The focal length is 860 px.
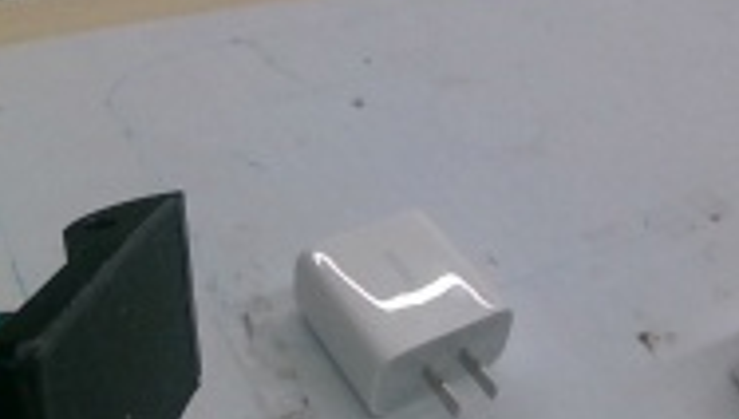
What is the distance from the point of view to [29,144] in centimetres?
32.8

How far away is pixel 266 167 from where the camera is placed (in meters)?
0.33

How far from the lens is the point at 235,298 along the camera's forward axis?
276mm

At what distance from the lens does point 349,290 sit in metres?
0.24

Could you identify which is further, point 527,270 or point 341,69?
point 341,69

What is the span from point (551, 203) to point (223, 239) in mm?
122

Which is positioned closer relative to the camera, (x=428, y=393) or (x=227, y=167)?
(x=428, y=393)

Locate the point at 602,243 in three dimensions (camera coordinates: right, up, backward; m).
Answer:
(0.085, -0.012, -0.308)

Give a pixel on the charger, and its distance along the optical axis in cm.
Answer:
(405,302), 24.3 cm

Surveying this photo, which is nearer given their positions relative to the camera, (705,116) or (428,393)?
(428,393)

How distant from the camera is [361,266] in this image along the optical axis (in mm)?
252

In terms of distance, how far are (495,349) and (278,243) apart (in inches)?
3.42

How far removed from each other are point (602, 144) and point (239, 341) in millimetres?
177

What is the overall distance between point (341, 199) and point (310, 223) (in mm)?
17

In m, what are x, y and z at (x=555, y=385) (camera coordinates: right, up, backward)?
(0.057, -0.054, -0.257)

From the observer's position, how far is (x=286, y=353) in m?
0.26

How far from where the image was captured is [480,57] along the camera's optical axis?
0.40 metres

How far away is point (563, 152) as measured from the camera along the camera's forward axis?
1.141 feet
